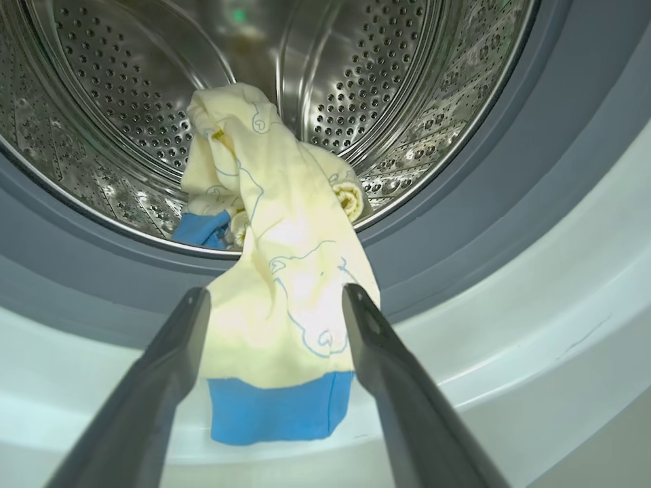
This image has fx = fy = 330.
Along the camera's viewing axis, the spot at pixel (413, 222) is 21.2 cm out.
Relative to the camera, the clothes at (287, 272) sits at a depth of 16.2 cm.
Along the camera's viewing axis, the spot at pixel (336, 346) is 15.3 cm out.
From where the picture was taken, the spot at pixel (123, 346) is about 15.3 cm away.
